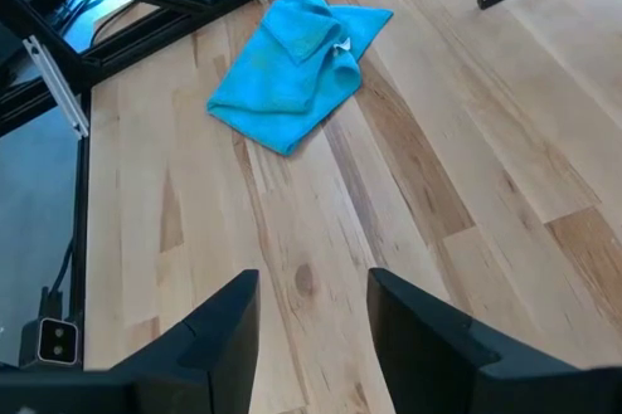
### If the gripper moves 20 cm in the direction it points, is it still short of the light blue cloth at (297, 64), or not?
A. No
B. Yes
B. Yes

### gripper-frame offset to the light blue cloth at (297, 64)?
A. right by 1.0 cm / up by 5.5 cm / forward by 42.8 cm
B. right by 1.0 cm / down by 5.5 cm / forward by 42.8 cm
A. right by 1.0 cm / up by 5.5 cm / forward by 42.8 cm

